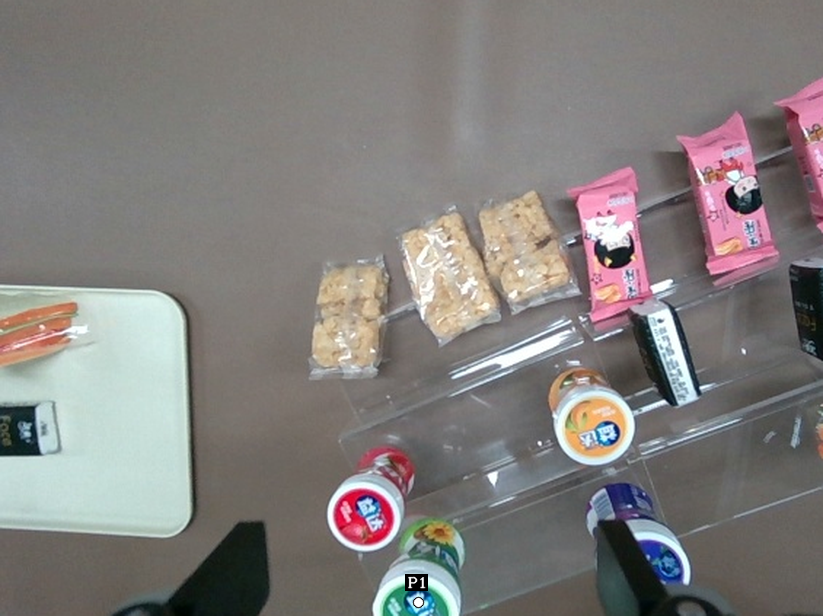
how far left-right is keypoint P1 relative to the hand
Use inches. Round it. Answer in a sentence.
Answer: Relative to the jaws, the side-to-side position of keypoint P1 is 1 inch left.
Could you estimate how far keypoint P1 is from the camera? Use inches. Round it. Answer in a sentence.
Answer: The estimated depth of keypoint P1 from the camera is 14 inches.
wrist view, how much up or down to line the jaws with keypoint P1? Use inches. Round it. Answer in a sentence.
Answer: On the wrist cam picture, keypoint P1 is away from where the fingers aim, vertically, by 6 inches down.
